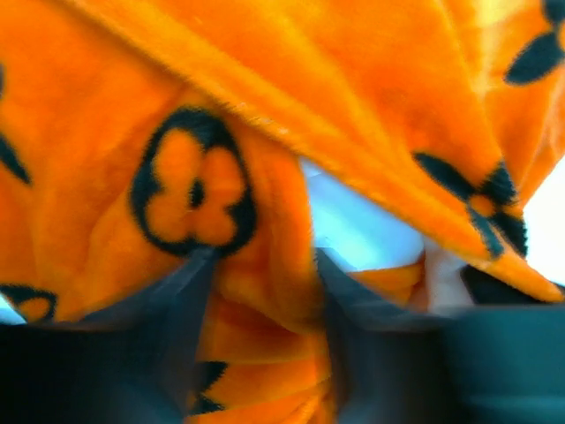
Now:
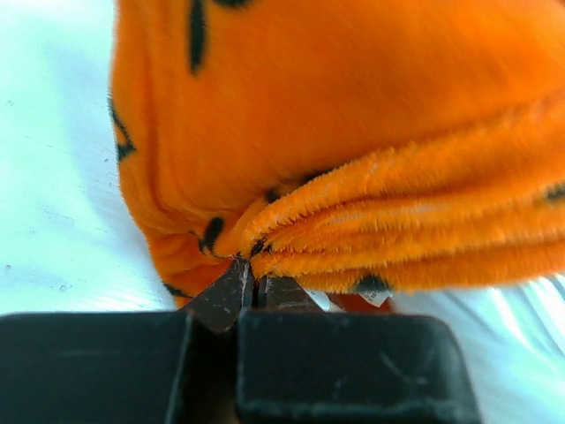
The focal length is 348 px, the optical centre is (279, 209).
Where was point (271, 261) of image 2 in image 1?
moved
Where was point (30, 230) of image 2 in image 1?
out of view
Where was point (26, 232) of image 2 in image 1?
out of view
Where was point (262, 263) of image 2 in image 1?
moved
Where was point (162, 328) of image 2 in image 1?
on the gripper
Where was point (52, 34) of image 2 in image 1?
out of view
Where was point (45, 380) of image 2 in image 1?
on the gripper
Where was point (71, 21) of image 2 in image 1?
out of view
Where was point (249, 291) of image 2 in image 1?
on the gripper
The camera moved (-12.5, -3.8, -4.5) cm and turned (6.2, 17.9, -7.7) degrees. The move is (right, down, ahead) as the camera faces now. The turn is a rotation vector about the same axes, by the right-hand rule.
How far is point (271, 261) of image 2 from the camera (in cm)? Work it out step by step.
In image 1: it moved, so can't triangulate
Depth ≈ 11.9 cm
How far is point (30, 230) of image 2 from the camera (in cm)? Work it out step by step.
In image 1: out of view, so can't triangulate
Depth ≈ 22.1 cm
